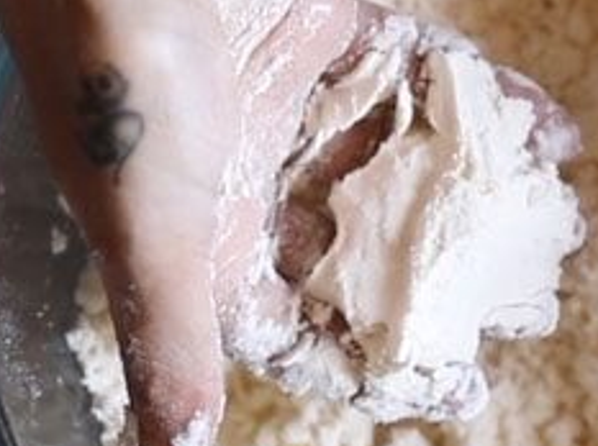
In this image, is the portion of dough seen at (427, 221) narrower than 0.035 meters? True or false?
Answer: false
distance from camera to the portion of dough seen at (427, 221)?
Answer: 0.702 meters
